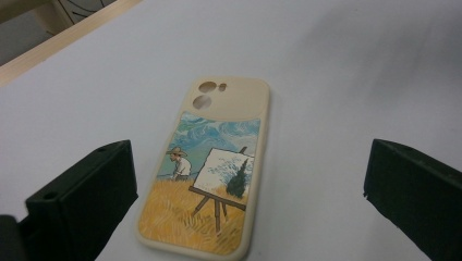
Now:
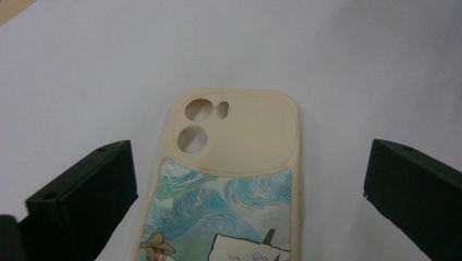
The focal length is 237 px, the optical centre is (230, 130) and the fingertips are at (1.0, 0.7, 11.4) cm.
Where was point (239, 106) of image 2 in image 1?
[233, 85]
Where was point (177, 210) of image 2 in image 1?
[190, 136]
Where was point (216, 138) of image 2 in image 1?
[217, 101]
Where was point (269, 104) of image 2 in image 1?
[252, 85]
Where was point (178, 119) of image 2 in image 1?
[194, 91]
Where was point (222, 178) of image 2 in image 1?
[218, 122]
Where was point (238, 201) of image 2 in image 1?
[226, 133]
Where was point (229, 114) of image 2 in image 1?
[226, 89]
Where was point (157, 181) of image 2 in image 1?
[179, 122]
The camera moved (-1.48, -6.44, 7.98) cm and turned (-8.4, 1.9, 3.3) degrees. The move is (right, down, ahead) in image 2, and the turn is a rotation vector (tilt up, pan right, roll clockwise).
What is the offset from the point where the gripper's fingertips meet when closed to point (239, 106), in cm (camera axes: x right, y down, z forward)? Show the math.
Same point in image 1: (233, 85)
Lens distortion: small
Without the rotation = (233, 85) rotated by (8.4, -1.9, -3.3) degrees = (221, 48)
Shift in y = 48 - 106 = -58 px
Pixels from centre = 48 - 130 = -82 px
Depth = (focal length * move down - pixels from centre * move ahead) / shift = (237 * (-6.44) - (-82) * 7.98) / (-58) = (-1526.28 - (-654.36)) / (-58) = -871.92 / (-58) = 15.0 cm
Right of the camera = (x - centre x) * depth / focal length = (239 - 230) * 15.0 / 237 = 0.6 cm
Down from the camera = (y - centre y) * depth / focal length = (106 - 130) * 15.0 / 237 = -1.5 cm
From the fingertips = (right, down, depth) - fingertips = (0.6, -1.5, 15.0) - (1.0, 0.7, 11.4) = (-0.4, -2.2, 3.6) cm
Between the fingers? no
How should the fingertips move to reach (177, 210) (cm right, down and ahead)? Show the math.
Same point in image 1: (190, 136)
Lens distortion: small
Without the rotation = (190, 136) rotated by (8.4, -1.9, -3.3) degrees = (181, 104)
Shift in y = 104 - 210 = -106 px
Pixels from centre = 104 - 130 = -26 px
Depth = (focal length * move down - pixels from centre * move ahead) / shift = (237 * (-6.44) - (-26) * 7.98) / (-106) = (-1526.28 - (-207.48)) / (-106) = -1318.8 / (-106) = 12.4 cm
Right of the camera = (x - centre x) * depth / focal length = (177 - 230) * 12.4 / 237 = -2.8 cm
Down from the camera = (y - centre y) * depth / focal length = (210 - 130) * 12.4 / 237 = 4.2 cm
From the fingertips = (right, down, depth) - fingertips = (-2.8, 4.2, 12.4) - (1.0, 0.7, 11.4) = (-3.8, 3.5, 1.0) cm
Between the fingers? no
